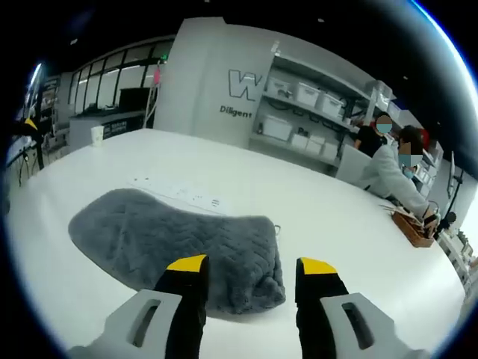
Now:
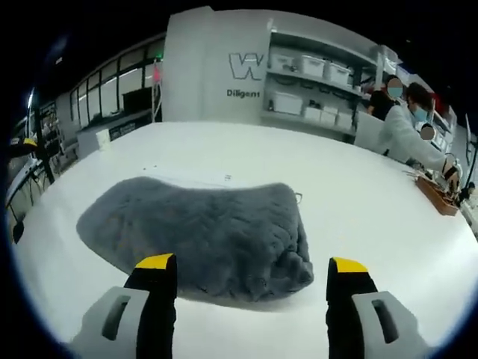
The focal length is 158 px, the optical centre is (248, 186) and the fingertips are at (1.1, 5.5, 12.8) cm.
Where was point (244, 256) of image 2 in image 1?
[230, 277]
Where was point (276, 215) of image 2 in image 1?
[258, 246]
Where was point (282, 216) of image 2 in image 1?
[263, 247]
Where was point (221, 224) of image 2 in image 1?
[210, 248]
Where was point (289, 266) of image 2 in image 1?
[266, 288]
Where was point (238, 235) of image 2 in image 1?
[225, 260]
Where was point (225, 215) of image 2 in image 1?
[213, 240]
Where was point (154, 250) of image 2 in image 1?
[150, 264]
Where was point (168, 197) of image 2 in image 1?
[162, 215]
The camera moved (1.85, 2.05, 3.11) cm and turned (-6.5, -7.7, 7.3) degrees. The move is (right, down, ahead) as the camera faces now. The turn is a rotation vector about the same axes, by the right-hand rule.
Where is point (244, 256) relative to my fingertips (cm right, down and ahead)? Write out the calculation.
Match in image 1: (230, 277)
Lens distortion: significant, but it mostly cancels in the depth
Corrected for the turn = (230, 277) rotated by (6.5, 7.7, -7.3) degrees = (262, 255)
Disparity in x = 262 - 244 = 18 px
Pixels from centre = 262 - 248 = 14 px
Depth = (focal length * move right - pixels from centre * move ahead) / disparity = (158 * 1.85 - 14 * 3.11) / 18 = (292.3 - 43.54) / 18 = 248.76 / 18 = 13.8 cm
Right of the camera: about -0.3 cm
Down from the camera: about 6.6 cm
Offset = (right, down, depth) - fingertips = (-0.3, 6.6, 13.8) - (1.1, 5.5, 12.8) = (-1.4, 1.1, 1.0) cm
Between the fingers? maybe
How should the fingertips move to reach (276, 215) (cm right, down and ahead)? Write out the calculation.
Match in image 1: (258, 246)
Lens distortion: small
Corrected for the turn = (258, 246) rotated by (6.5, 7.7, -7.3) degrees = (285, 224)
Disparity in x = 285 - 276 = 9 px, too small to triangulate
Depth by eye: about 18.4 cm
Right of the camera: about 3.4 cm
Down from the camera: about 3.5 cm
Offset = (right, down, depth) - fingertips = (3.4, 3.5, 18.4) - (1.1, 5.5, 12.8) = (2.3, -2.0, 5.6) cm
Between the fingers? no
